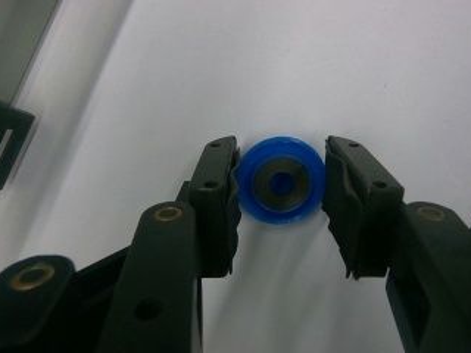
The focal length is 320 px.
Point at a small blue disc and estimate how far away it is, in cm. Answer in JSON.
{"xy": [280, 174], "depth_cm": 9.7}
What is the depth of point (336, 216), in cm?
9.1
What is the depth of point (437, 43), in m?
0.11
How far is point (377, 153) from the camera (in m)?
0.11
